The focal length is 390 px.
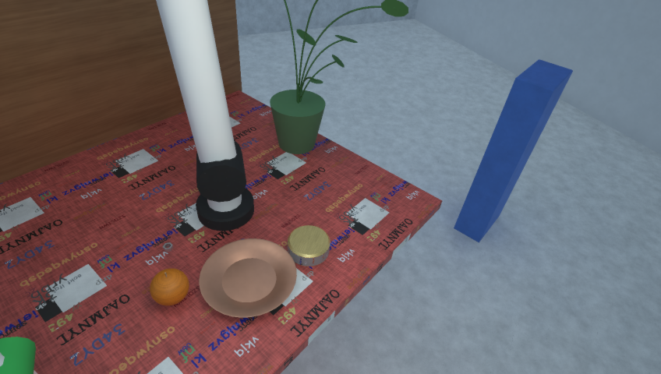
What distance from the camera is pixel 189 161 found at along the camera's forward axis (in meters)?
0.986

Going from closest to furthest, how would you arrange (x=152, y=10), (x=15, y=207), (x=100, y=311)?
(x=100, y=311), (x=15, y=207), (x=152, y=10)

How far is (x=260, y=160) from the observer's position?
1012 mm

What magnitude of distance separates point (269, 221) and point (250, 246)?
8.9 cm

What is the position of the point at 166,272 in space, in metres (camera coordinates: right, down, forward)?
(-0.279, 0.145, 0.665)

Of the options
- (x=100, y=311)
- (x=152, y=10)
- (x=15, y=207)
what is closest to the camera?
(x=100, y=311)

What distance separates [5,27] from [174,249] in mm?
537

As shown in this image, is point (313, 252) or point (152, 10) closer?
point (313, 252)

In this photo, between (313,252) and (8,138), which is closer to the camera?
(313,252)

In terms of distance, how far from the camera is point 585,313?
5.369 ft

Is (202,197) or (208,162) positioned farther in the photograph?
(202,197)

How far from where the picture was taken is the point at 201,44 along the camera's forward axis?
590 millimetres

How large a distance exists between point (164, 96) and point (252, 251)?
0.581m

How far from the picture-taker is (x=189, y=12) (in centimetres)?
55.5

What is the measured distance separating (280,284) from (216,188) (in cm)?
21.8

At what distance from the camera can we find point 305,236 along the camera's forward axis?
2.561ft

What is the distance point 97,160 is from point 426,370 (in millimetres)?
1248

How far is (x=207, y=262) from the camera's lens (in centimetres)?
73.5

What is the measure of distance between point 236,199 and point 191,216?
0.380 feet

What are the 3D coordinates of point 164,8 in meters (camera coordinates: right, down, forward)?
(-0.235, -0.251, 0.552)

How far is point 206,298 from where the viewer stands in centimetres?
67.8

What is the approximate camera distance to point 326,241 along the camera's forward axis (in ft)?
2.540

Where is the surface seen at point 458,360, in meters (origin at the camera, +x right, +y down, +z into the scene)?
(0.472, 0.638, 1.439)
